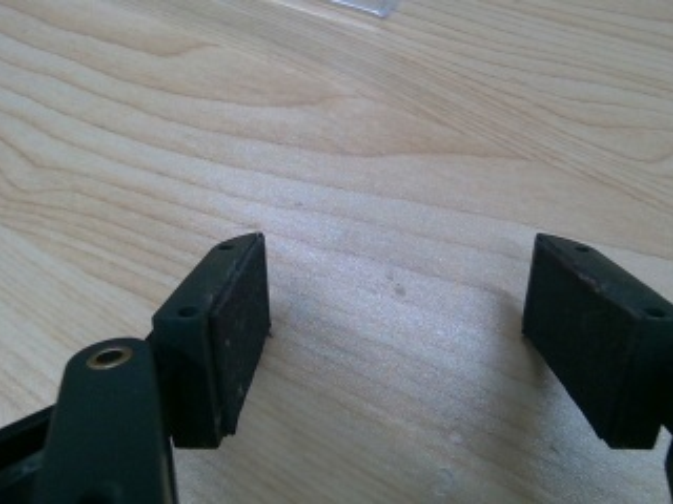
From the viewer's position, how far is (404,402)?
9.7 centimetres

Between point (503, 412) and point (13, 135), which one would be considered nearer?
point (503, 412)

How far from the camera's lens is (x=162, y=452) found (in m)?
0.048

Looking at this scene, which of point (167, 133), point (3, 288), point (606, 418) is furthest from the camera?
point (167, 133)

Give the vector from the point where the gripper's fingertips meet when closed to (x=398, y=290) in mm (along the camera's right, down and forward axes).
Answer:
(0, 3, -2)

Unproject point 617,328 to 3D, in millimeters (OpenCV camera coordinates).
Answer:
(41, 11, 65)

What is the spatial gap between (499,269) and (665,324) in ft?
0.172

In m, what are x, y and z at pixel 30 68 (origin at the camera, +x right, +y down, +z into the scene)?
(-0.099, -0.060, 0.154)

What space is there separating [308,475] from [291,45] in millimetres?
132

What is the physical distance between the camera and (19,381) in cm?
10.4

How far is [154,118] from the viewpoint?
141 mm

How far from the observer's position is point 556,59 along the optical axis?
0.485ft

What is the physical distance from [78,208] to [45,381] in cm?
4.6

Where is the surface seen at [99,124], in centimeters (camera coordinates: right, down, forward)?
(-7.1, -3.8, 14.0)

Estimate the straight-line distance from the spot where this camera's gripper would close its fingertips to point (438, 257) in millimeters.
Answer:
12

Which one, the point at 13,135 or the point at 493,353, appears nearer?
the point at 493,353

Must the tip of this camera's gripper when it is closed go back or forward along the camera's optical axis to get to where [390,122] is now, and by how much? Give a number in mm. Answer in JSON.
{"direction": "forward", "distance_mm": 25}

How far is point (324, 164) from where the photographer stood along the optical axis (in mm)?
130

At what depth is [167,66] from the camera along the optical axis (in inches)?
5.98

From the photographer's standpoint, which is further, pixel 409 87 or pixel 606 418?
pixel 409 87

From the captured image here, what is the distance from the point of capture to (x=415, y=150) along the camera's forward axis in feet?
0.431

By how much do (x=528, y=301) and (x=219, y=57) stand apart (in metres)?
0.124

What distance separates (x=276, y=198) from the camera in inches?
4.92

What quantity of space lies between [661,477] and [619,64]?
12.6 centimetres

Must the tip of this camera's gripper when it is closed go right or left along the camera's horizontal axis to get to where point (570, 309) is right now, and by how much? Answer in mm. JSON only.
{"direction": "right", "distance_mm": 25}

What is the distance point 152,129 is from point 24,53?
0.060 meters

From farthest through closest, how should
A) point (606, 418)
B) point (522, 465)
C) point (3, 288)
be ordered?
point (3, 288) > point (522, 465) > point (606, 418)
